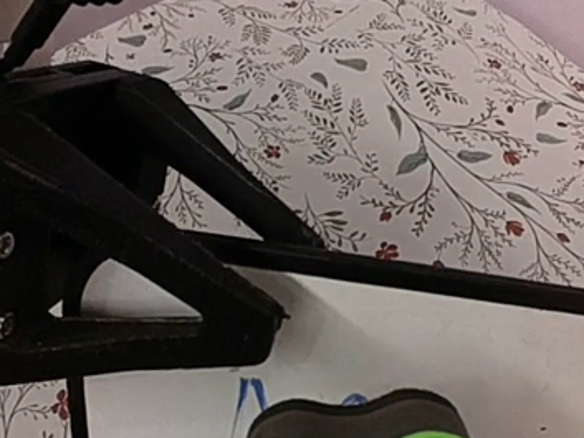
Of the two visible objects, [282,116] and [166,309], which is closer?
[166,309]

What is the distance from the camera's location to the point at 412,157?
454 millimetres

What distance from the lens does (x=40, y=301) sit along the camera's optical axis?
126 mm

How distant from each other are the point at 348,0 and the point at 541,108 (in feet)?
0.783

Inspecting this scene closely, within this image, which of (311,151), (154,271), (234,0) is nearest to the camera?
(154,271)

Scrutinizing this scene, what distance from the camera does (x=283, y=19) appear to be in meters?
0.565

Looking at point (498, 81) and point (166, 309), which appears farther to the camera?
point (498, 81)

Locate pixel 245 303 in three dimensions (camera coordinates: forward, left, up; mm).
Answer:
(116, 10, -17)

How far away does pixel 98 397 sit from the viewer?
0.149m

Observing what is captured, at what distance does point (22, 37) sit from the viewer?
0.433 feet

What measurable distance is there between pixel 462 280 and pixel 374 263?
0.068 ft

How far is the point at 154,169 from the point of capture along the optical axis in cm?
17.1

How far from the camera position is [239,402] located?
14.2 centimetres

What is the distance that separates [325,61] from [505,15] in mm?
230

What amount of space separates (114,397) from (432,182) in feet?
1.121

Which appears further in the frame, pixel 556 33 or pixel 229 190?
pixel 556 33

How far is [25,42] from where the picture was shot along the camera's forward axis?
133mm

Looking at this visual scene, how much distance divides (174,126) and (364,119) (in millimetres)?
341

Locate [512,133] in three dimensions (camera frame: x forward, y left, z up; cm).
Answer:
(47.2, -19.4, 7.9)

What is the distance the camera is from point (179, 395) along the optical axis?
145mm

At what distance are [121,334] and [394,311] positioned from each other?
0.064 meters

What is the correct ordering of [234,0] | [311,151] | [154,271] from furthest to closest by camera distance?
[234,0] → [311,151] → [154,271]

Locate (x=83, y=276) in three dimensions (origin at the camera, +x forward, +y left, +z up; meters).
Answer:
(0.141, 0.055, -0.014)
